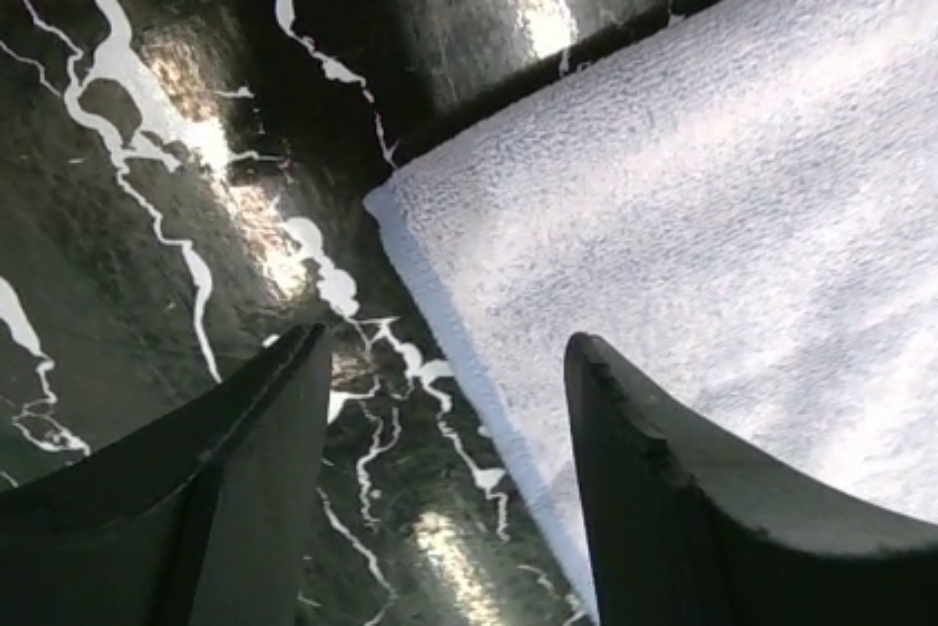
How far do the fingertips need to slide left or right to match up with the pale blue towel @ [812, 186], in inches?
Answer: 3.2 inches right.
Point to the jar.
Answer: Not in the image.
